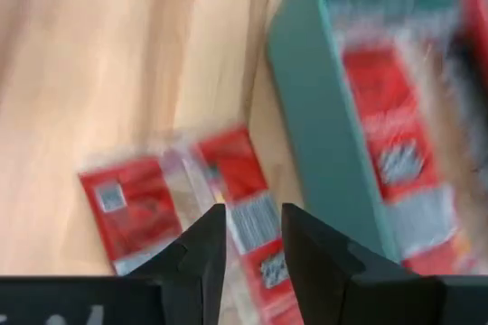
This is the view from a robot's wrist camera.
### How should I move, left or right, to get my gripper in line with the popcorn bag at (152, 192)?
left

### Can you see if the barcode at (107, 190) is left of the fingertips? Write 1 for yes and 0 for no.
1

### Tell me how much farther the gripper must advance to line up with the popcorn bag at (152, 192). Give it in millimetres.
63 millimetres

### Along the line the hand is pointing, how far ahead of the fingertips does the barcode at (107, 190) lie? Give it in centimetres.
5.5 centimetres

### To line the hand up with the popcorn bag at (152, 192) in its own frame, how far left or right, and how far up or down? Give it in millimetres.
58 millimetres left, 22 millimetres down

